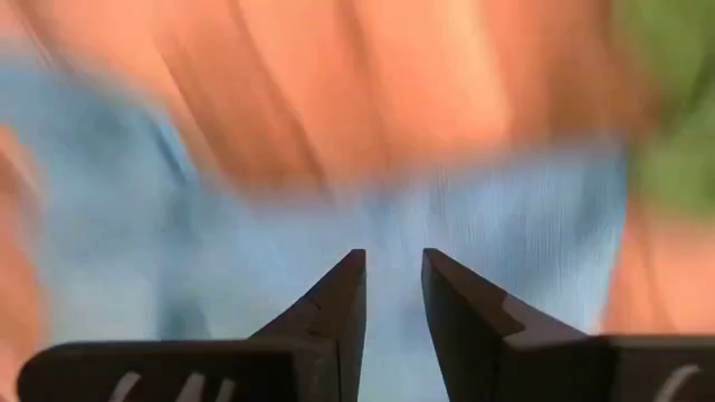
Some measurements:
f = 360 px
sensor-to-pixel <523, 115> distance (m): 0.173
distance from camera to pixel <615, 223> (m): 0.187
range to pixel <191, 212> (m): 0.180
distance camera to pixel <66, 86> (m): 0.164
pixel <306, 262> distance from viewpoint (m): 0.189
